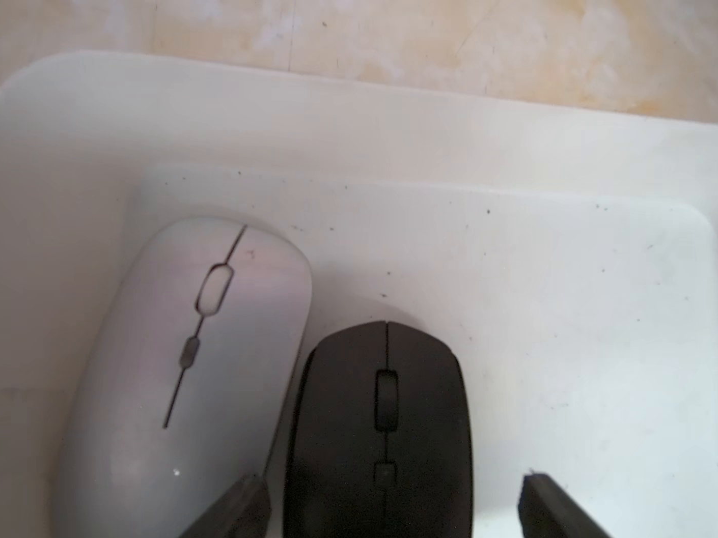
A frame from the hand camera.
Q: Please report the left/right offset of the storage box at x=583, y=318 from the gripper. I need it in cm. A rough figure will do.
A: right: 8 cm
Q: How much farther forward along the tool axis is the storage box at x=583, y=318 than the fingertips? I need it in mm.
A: 63 mm
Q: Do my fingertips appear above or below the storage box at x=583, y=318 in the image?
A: below
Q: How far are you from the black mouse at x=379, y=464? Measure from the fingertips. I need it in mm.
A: 8 mm
